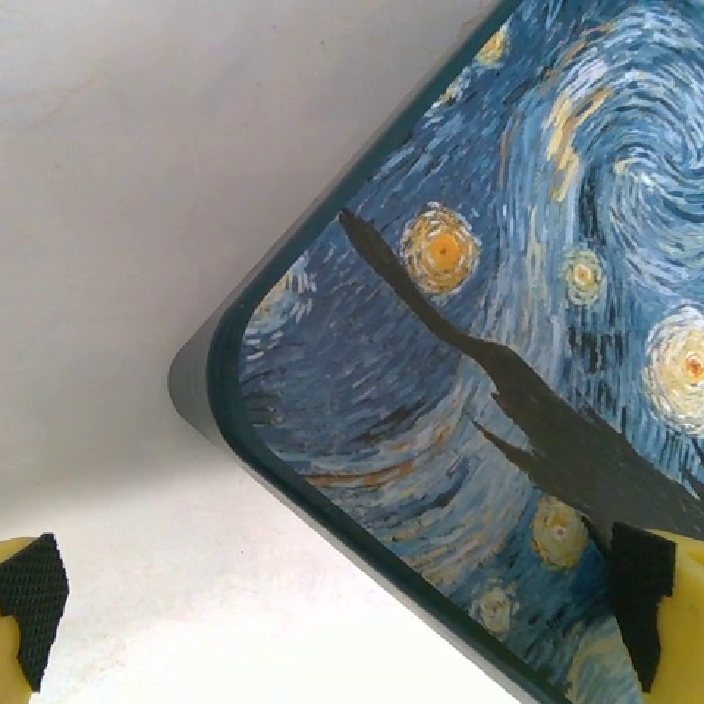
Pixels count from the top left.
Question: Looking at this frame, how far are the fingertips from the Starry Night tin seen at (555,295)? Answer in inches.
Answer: 2.3 inches

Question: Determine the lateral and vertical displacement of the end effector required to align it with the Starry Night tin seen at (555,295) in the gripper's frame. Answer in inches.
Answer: right 1.5 inches, then up 1.5 inches

